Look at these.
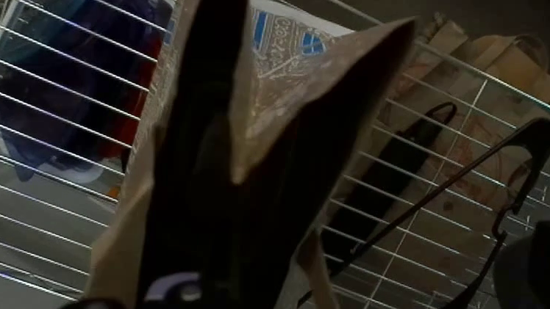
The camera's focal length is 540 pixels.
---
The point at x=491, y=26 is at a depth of 158.6 cm.
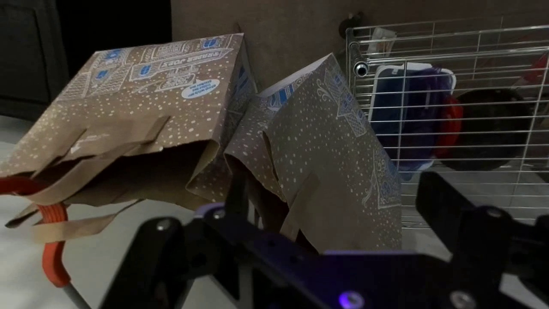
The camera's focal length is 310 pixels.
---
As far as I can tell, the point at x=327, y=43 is 155.0 cm from the camera.
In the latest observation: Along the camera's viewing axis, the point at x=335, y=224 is 36.6 cm out.
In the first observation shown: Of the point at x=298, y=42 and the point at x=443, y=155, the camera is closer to the point at x=298, y=42.
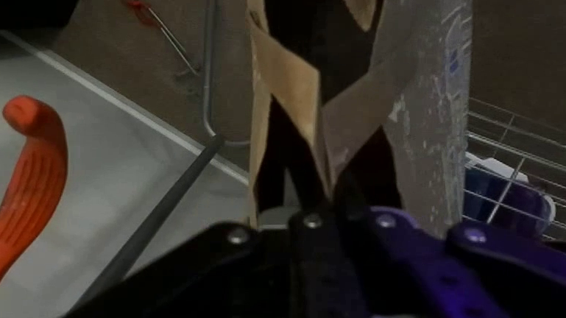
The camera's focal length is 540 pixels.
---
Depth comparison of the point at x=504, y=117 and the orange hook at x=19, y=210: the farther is the point at x=504, y=117.
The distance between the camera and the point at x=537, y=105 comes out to 163.3 cm.
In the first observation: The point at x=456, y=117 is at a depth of 85.5 cm.
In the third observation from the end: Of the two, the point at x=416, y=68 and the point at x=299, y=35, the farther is the point at x=416, y=68.
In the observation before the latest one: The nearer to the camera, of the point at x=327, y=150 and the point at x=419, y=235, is the point at x=327, y=150.
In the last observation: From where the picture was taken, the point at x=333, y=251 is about 11.4 cm away.
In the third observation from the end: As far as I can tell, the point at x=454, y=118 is 85.4 cm from the camera.
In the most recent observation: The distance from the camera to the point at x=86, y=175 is 116.1 cm.
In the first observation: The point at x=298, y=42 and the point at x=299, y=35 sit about 0.8 cm from each other.
